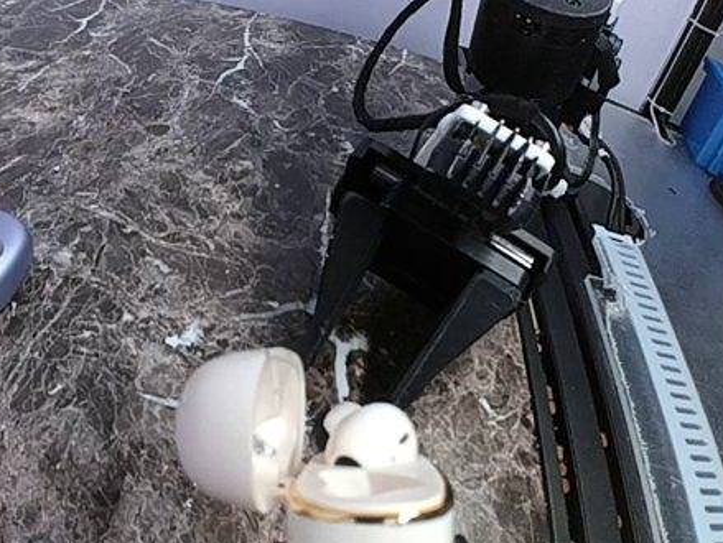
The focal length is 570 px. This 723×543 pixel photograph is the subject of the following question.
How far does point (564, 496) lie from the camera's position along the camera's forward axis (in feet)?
0.775

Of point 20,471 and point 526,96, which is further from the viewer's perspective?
point 526,96

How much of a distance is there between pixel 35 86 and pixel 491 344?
36.3cm

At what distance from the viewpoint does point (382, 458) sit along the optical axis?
8.7 cm

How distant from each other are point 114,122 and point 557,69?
28.1 cm

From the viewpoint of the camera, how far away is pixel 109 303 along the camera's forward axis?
0.244 meters

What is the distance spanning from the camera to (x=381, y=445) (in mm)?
89

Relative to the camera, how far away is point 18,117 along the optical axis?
0.325 meters

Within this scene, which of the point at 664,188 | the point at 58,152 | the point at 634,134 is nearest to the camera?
the point at 58,152

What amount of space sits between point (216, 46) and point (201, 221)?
0.822 feet

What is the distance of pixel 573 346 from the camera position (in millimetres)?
311

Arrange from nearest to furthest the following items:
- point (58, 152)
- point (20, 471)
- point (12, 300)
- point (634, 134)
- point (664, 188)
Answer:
point (20, 471) < point (12, 300) < point (58, 152) < point (664, 188) < point (634, 134)

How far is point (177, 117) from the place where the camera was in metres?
0.371

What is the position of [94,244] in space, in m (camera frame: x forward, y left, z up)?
(0.266, 0.136, 0.014)

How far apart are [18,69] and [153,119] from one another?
0.137 meters

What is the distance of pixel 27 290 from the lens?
0.765 feet

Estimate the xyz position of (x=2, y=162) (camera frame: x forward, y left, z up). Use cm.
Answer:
(28.9, 21.6, 6.5)

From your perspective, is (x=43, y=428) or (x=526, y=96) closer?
(x=43, y=428)

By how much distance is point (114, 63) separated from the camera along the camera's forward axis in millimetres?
409

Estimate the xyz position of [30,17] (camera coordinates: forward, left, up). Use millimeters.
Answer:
(442, 319, 244)

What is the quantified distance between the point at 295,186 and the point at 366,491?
0.963ft

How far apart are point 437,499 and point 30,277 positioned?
242mm

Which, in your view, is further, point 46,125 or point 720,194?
point 720,194
